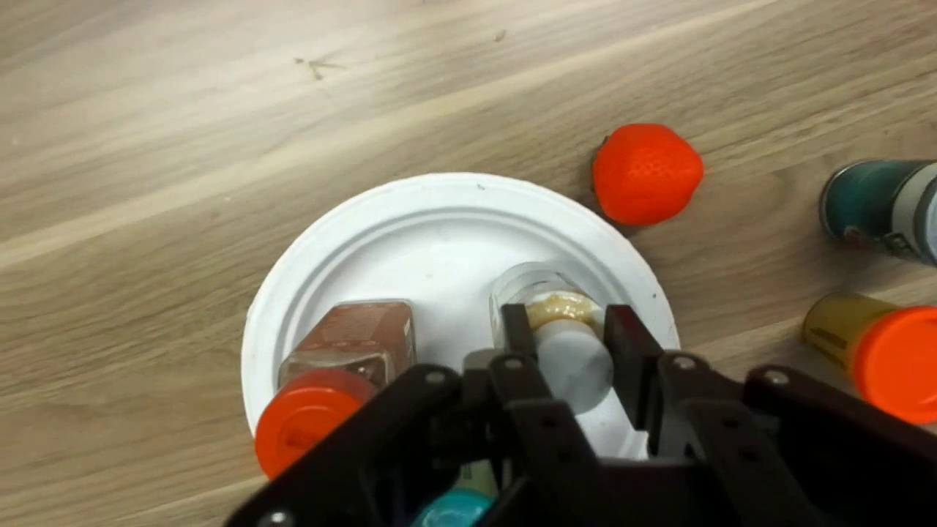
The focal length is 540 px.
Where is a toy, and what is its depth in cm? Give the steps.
Pixel: (648, 175)
Opposite edges: (613, 221), (673, 131)
Size in the image = √((673 - 613)² + (221 - 131)²) = 108 px
Actual size ≈ 4.4 cm
Distance from the camera = focal length · actual size / size in the image = 540 · 4.4 / 108 = 22.0 cm
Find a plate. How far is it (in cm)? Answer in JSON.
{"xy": [443, 246], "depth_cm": 26.9}
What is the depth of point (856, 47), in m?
0.249
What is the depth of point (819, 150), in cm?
25.9
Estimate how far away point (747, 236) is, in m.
0.269
